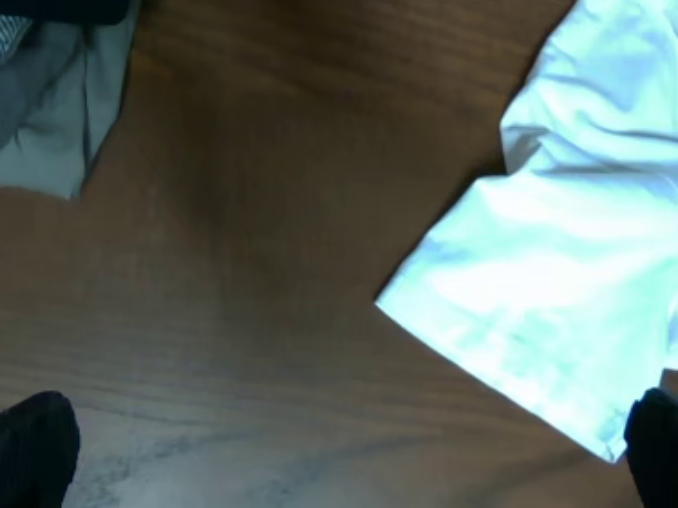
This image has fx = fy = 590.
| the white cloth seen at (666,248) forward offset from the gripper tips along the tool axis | 25.0 centimeters |
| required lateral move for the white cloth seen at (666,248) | right |
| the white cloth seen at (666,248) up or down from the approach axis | down |
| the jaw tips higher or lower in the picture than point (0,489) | higher |
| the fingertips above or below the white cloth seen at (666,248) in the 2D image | below |
